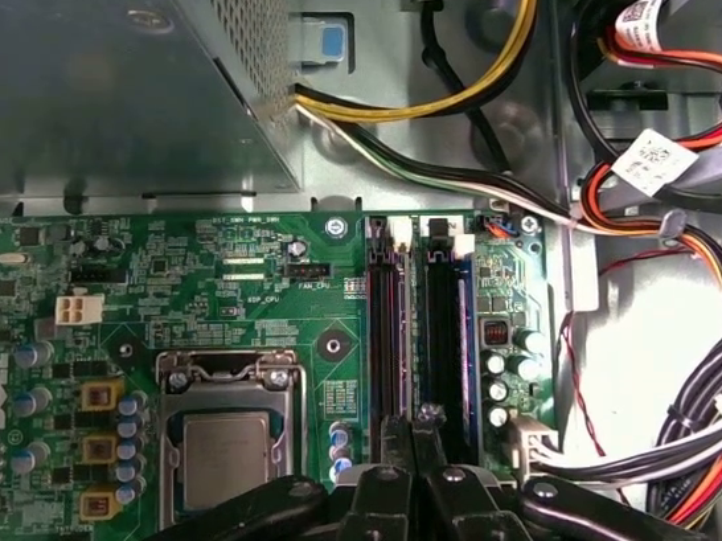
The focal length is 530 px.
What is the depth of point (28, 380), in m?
0.187
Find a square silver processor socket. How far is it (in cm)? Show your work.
Position in the image: (226, 447)
Edges: (183, 461), (269, 461)
Size in pixels = 269 - 183 = 86 px
Physical size ≈ 3.0 cm
Depth = focal length · physical size / size in pixels = 530 · 3.0 / 86 = 18.5 cm
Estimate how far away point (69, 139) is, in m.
0.125
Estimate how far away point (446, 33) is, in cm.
21.7
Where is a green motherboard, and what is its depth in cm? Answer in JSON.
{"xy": [156, 365], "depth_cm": 18.5}
